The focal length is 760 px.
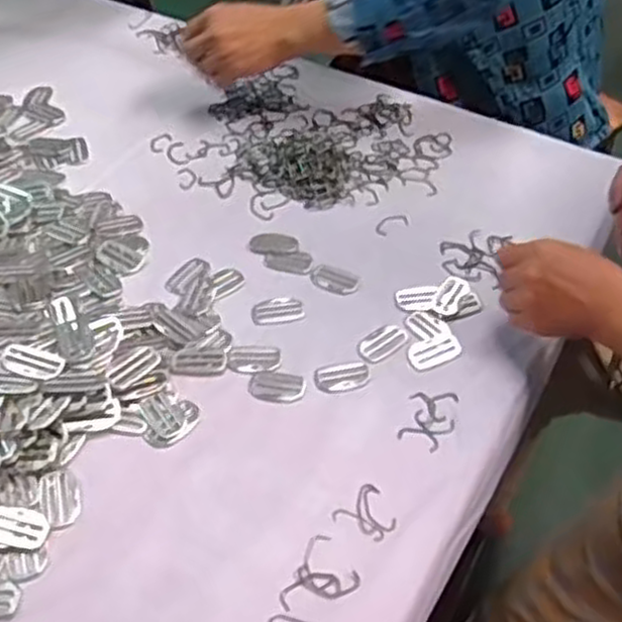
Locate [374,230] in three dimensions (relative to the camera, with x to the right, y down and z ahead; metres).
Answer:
(0.066, -0.081, 0.773)

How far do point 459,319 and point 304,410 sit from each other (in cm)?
16.9

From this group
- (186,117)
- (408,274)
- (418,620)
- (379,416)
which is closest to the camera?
(418,620)

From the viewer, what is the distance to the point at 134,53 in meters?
1.014

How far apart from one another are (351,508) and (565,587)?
1.060ft

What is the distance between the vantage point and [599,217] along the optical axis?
721 millimetres

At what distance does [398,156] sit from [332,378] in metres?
0.324

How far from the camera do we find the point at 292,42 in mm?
832

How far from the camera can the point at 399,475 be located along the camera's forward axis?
0.579 meters

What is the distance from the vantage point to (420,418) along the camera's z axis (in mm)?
612

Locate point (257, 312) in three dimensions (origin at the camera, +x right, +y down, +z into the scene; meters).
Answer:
(-0.046, 0.002, 0.700)

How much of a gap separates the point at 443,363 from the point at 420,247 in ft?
0.489

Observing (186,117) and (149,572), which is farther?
(186,117)

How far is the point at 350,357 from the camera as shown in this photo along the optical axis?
657 mm

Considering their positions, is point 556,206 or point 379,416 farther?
point 556,206

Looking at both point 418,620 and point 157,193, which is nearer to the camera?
point 418,620

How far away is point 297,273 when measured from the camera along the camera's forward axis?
73.0 centimetres

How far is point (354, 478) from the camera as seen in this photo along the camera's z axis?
579 millimetres

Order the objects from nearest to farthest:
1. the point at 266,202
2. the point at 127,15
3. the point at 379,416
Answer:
the point at 379,416 < the point at 266,202 < the point at 127,15

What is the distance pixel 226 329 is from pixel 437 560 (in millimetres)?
277

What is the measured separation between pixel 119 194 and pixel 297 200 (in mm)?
187

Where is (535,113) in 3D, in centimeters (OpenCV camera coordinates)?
(29.4, -25.6, 97.6)

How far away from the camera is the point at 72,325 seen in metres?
0.663
